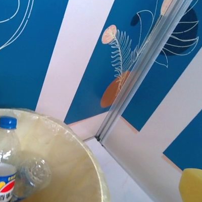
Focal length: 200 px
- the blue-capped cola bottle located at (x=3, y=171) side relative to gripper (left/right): left
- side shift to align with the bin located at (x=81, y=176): 0.006 meters to the right
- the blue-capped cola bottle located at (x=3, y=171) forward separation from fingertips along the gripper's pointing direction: 0.184 meters
